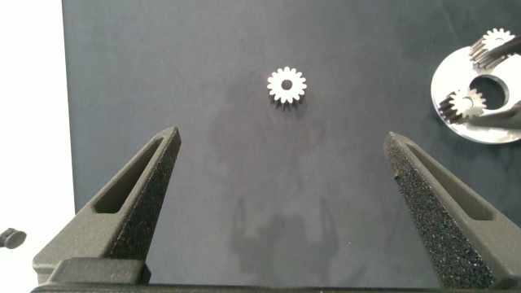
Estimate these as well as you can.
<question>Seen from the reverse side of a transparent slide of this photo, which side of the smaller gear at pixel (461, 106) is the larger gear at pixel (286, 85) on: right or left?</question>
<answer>right</answer>
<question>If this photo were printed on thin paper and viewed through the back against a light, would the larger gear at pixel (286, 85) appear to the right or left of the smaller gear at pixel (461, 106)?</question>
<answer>right</answer>
